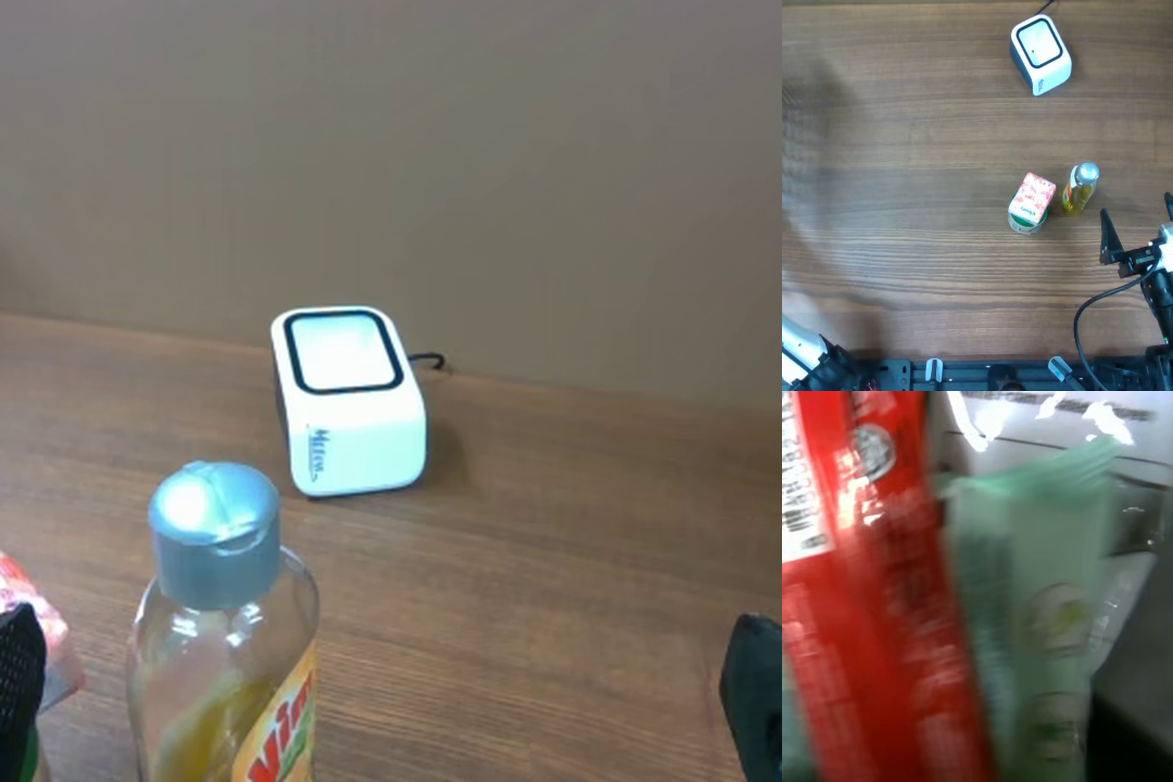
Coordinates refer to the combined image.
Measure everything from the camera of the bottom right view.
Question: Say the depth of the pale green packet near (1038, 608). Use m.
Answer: 0.070m

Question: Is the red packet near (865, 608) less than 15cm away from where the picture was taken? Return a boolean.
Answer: true

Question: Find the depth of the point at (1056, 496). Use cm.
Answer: 7.1cm

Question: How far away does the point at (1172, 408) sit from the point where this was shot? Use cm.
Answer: 7.5cm

